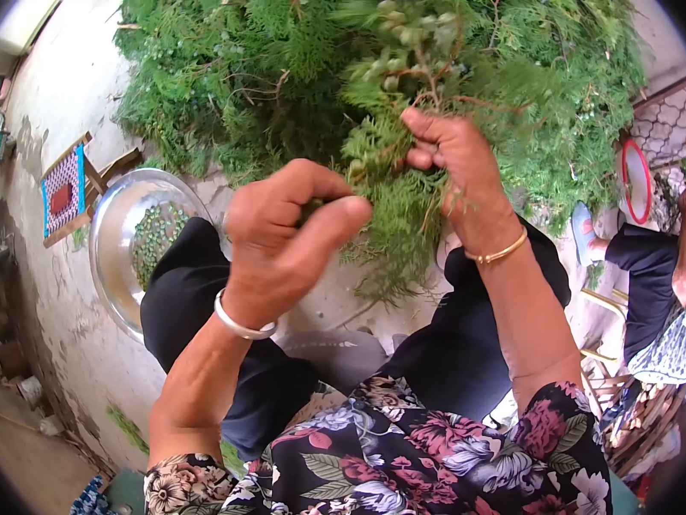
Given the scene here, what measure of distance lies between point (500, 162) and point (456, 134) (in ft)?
1.876

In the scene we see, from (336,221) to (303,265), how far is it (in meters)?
0.031

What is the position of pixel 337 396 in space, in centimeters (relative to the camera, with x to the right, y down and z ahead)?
(-0.8, 19.6, 33.8)

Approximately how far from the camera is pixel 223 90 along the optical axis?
0.481 m

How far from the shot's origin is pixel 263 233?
0.441 feet

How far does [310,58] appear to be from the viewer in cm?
33.3

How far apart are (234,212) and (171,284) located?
0.592ft

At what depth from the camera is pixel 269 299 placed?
0.502ft

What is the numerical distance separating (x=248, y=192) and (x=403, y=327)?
653 mm

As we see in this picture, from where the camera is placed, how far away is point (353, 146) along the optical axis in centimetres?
22.4

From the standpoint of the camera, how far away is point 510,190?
65.8 cm

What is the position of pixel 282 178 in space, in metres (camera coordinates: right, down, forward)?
(-0.033, -0.043, 0.137)

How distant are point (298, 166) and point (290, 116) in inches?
17.66

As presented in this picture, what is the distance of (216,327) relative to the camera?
0.179m

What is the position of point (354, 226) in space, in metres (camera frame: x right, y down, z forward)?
(0.006, -0.018, 0.150)

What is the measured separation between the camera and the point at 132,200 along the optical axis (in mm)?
566

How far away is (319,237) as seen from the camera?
142 millimetres
